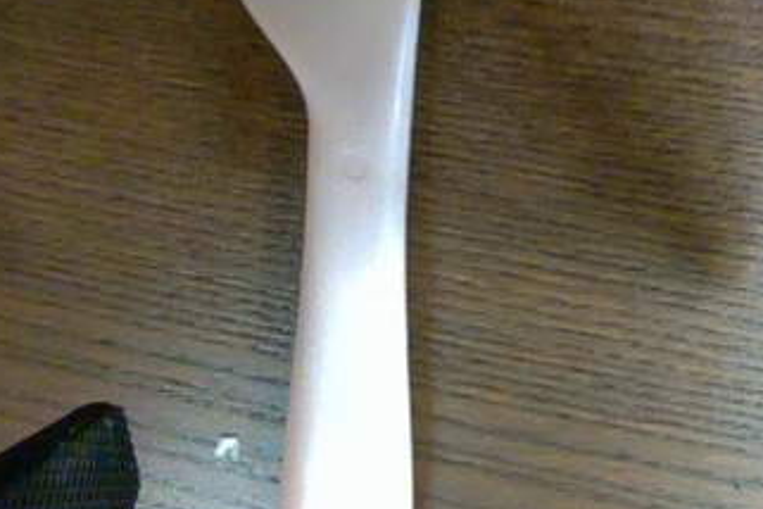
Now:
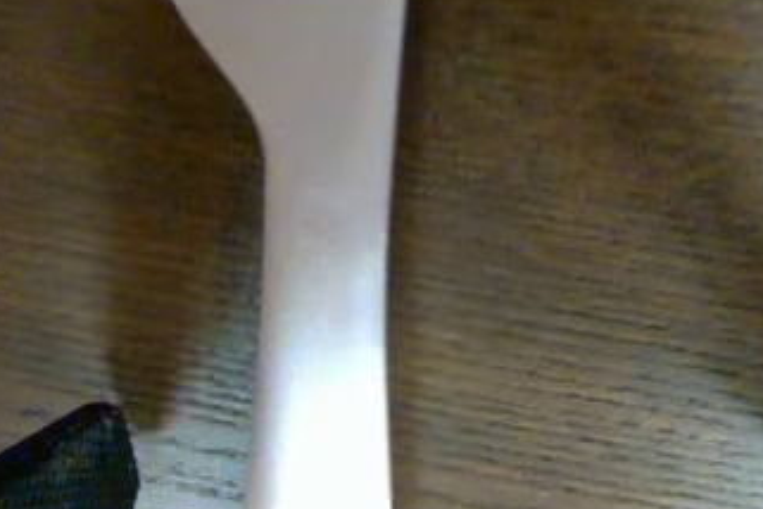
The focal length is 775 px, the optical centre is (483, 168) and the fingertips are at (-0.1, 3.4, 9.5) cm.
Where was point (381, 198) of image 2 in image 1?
[402, 156]
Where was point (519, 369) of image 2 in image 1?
[519, 306]
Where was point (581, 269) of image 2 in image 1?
[569, 218]
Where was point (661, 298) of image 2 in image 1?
[638, 243]
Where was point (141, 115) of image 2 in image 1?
[209, 87]
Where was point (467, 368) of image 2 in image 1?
[476, 304]
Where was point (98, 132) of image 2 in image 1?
[174, 101]
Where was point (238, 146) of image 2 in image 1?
[285, 113]
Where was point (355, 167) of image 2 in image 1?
[381, 128]
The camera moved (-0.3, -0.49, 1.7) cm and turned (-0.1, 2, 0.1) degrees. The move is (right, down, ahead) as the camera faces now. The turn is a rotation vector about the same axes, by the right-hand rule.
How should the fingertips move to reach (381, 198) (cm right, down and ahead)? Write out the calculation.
In image 1: (402, 156)
Lens distortion: small
Without the rotation = (402, 156) rotated by (0.1, -2, -0.1) degrees = (375, 155)
Disparity in y = 155 - 198 = -43 px
Pixels from centre = 155 - 168 = -13 px
Depth = (focal length * move down - pixels from centre * move ahead) / disparity = (775 * (-0.49) - (-13) * 1.7) / (-43) = (-379.75 - (-22.1)) / (-43) = -357.65 / (-43) = 8.3 cm
Right of the camera = (x - centre x) * depth / focal length = (381 - 483) * 8.3 / 775 = -1.1 cm
Down from the camera = (y - centre y) * depth / focal length = (198 - 168) * 8.3 / 775 = 0.3 cm
From the fingertips = (right, down, depth) - fingertips = (-1.1, 0.3, 8.3) - (-0.1, 3.4, 9.5) = (-1.0, -3.1, -1.2) cm
Would closing now pinch that exact spot? no
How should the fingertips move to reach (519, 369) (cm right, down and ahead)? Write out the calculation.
In image 1: (519, 306)
Lens distortion: small
Without the rotation = (519, 306) rotated by (0.1, -2, -0.1) degrees = (492, 304)
Disparity in y = 304 - 369 = -65 px
Pixels from centre = 304 - 168 = 136 px
Depth = (focal length * move down - pixels from centre * move ahead) / disparity = (775 * (-0.49) - 136 * 1.7) / (-65) = (-379.75 - 231.2) / (-65) = -610.95 / (-65) = 9.4 cm
Right of the camera = (x - centre x) * depth / focal length = (519 - 483) * 9.4 / 775 = 0.4 cm
Down from the camera = (y - centre y) * depth / focal length = (369 - 168) * 9.4 / 775 = 2.4 cm
From the fingertips = (right, down, depth) - fingertips = (0.4, 2.4, 9.4) - (-0.1, 3.4, 9.5) = (0.5, -1.0, -0.1) cm
Would closing now pinch that exact spot? yes
